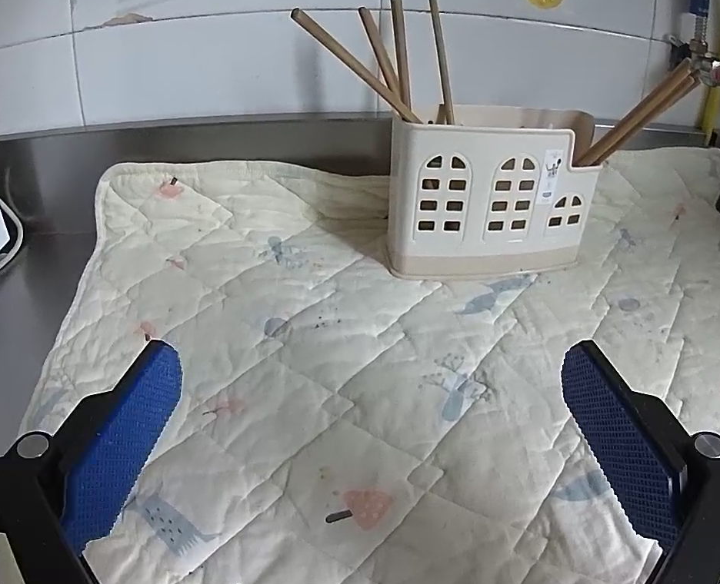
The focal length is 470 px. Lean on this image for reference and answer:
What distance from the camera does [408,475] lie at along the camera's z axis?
0.874 feet

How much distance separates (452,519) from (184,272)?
313 millimetres

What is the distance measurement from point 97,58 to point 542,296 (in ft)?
1.66

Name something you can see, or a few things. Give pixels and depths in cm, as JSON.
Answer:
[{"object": "quilted cloth", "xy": [368, 406], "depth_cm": 30.8}, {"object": "cream utensil holder", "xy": [491, 207], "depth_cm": 38.6}, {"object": "steel counter", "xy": [45, 207], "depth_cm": 48.0}]

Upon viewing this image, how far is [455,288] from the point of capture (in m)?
0.41

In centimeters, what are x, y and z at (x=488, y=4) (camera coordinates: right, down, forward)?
(13.1, -28.8, 40.4)

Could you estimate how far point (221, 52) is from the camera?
16.36 inches

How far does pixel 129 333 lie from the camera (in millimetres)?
352

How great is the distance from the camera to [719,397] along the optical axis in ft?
0.94

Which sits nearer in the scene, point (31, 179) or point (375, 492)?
point (375, 492)

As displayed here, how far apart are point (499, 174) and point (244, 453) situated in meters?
0.28

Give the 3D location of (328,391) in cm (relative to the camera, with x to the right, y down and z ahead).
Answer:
(-2.2, 6.8, 31.8)

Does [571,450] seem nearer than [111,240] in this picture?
Yes

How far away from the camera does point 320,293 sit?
40.6cm

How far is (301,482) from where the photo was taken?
260 mm

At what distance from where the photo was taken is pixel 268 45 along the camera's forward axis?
416 mm

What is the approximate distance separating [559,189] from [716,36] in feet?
1.22

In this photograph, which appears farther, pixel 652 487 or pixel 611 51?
pixel 611 51
